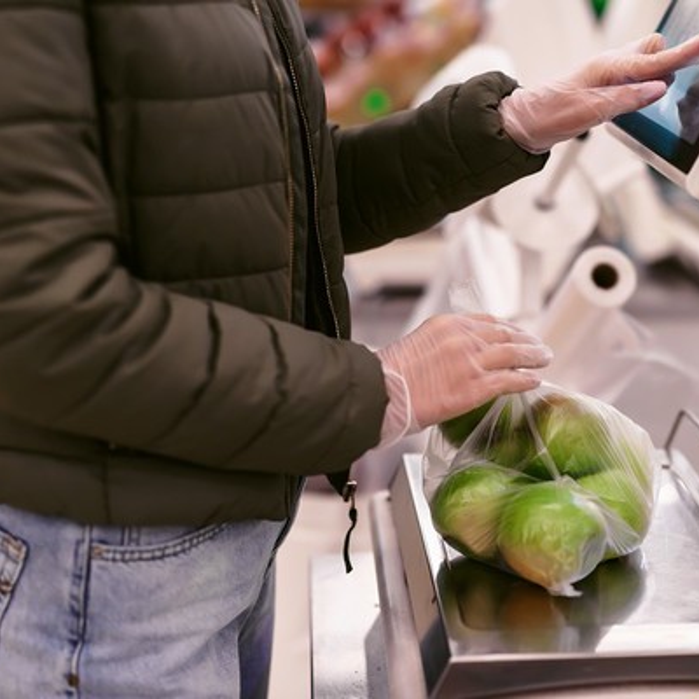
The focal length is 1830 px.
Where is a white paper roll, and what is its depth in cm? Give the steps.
Position in the image: (586, 306)
Edge pixels: (547, 376), (617, 249)
Span in the image = √((617 − 547)² + (376 − 249)²) = 145 px
Real span ≈ 16.2 cm
Distance = focal length × real span ÷ span in the image = 1830 × 16.2 ÷ 145 = 204.5 cm
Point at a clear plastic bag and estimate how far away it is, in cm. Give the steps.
Position in the image: (542, 484)
Edge pixels: (425, 477), (654, 491)
Span in the image = √((654 − 425)² + (491 − 477)²) = 229 px
Real span ≈ 17.0 cm
Distance = focal length × real span ÷ span in the image = 1830 × 17.0 ÷ 229 = 135.9 cm
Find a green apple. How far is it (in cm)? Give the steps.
Position in the image: (551, 535)
Edge pixels: (519, 488), (581, 577)
Span in the image = √((581 − 519)² + (577 − 488)²) = 108 px
Real span ≈ 7.7 cm
Distance = focal length × real span ÷ span in the image = 1830 × 7.7 ÷ 108 = 130.5 cm
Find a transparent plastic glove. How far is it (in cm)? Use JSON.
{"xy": [598, 91], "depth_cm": 140.4}
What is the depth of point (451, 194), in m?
1.504
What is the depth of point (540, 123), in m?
1.441
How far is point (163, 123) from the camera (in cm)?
118.9
